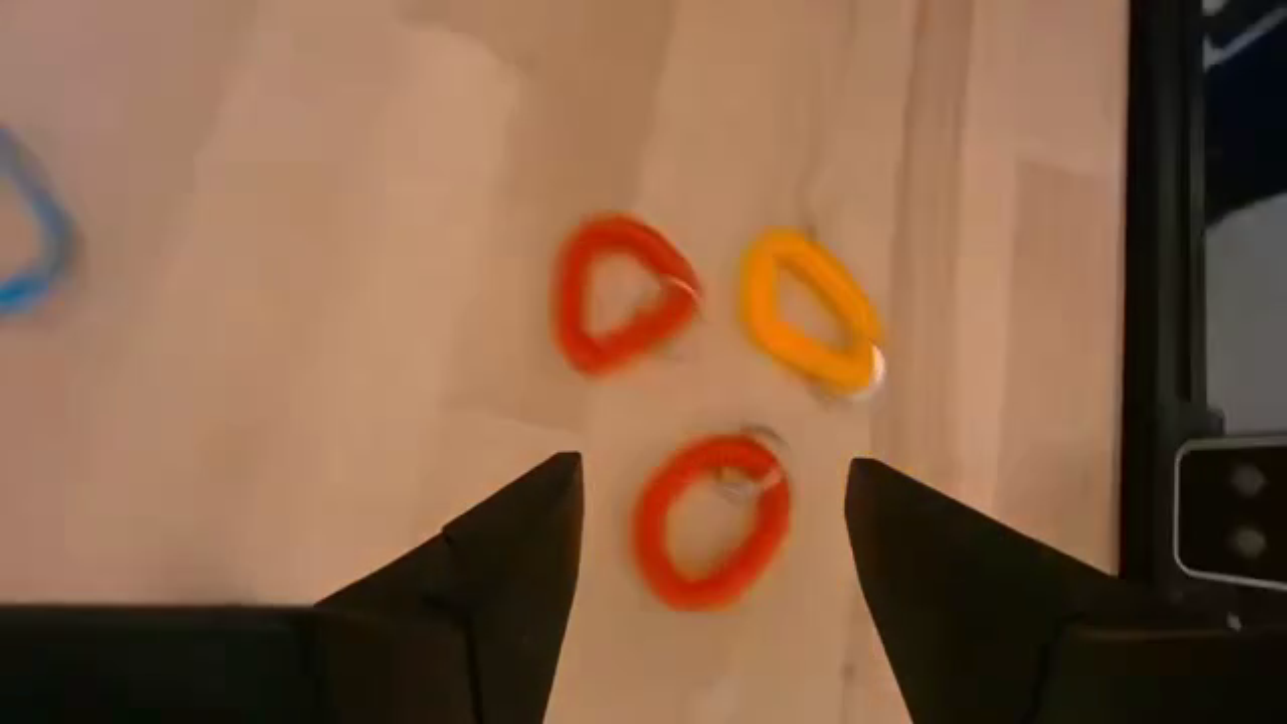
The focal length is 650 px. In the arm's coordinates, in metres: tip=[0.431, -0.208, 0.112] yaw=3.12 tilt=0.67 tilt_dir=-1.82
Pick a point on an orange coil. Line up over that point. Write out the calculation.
Orange coil: at (809, 312)
Going straight down, the gripper lands at: (629, 521)
Gap right in the picture ≈ 0.059 m
Gap up in the picture ≈ 0.068 m
Picture right, in the arm's axes = (cos(yaw), sin(yaw)) = (cos(3.12), sin(3.12)) = (-1.000, 0.022)
Picture up, in the arm's axes = (-sin(yaw), cos(yaw)) = (-0.022, -1.000)
Move = gap right × picture right + gap up × picture up = 0.059 × (-1.000, 0.022) + 0.068 × (-0.022, -1.000) = (-0.060, -0.067) m
Target = tip + move = (0.431, -0.208) + (-0.060, -0.067) = (0.371, -0.275) m
Length of the move = √((-0.060)² + (-0.067)²) = 0.090 m
Already lined up (within 0.02 m)? 0.090 ≥ 0.02, so no
